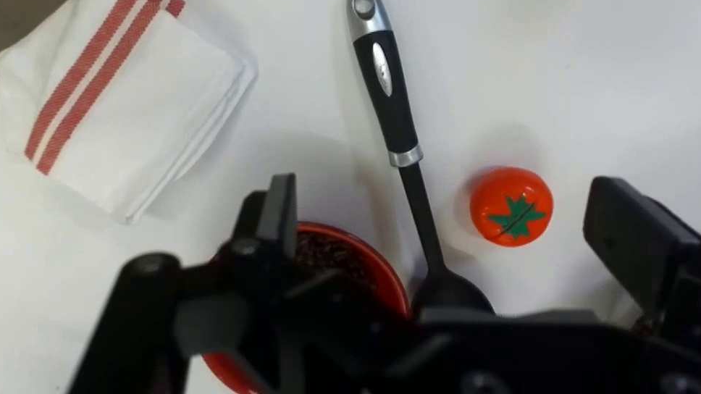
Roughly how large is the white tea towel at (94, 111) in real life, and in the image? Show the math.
Physical span ≈ 15.3 cm
Opposite edges: (40, 172), (189, 7)
Span in pixels = sqrt((189 - 40)^2 + (172 - 7)^2) = 222 px
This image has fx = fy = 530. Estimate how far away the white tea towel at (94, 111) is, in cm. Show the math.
Distance = focal length * physical span / span in pixels = 530 * 15.3 / 222 = 36.5 cm
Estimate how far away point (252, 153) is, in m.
0.421
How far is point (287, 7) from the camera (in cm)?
39.1
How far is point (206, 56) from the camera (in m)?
0.373
